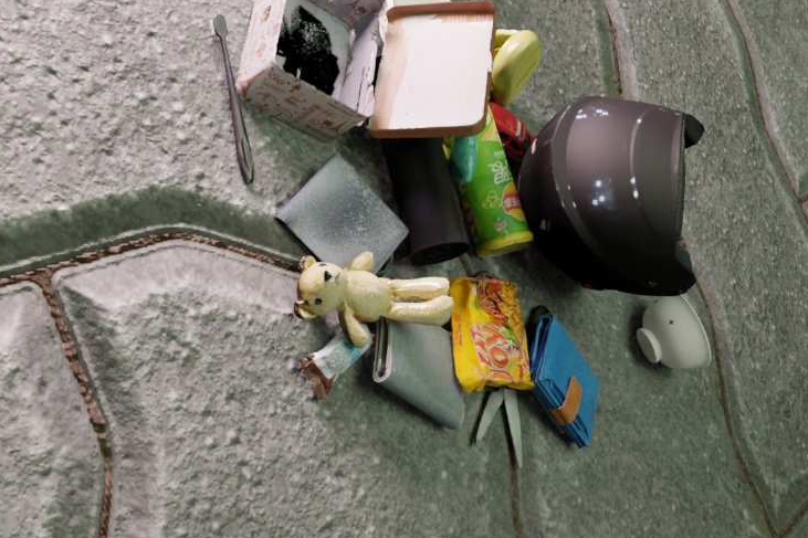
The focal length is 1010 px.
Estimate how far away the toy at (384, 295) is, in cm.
100.2
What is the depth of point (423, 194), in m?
1.10
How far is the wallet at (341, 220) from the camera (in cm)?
105.2
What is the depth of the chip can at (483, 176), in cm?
122.8
